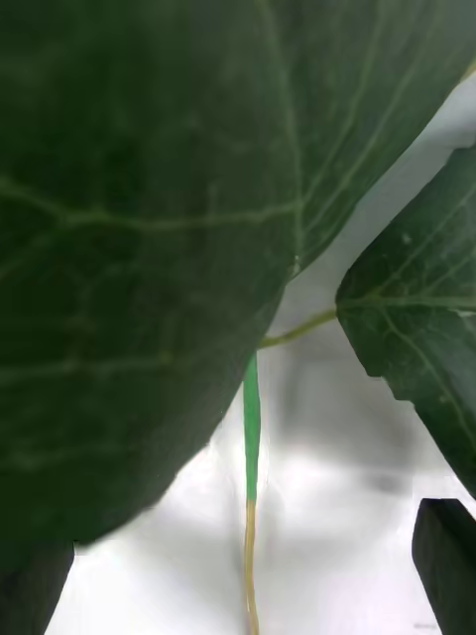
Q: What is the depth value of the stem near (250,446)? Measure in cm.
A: 11.4
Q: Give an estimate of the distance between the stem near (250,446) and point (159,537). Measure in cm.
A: 4.8
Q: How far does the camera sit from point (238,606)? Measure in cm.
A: 13.2
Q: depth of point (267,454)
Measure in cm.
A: 11.4
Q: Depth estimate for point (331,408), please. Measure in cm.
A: 10.7
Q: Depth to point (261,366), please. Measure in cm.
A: 10.6
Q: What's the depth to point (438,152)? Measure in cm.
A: 8.6
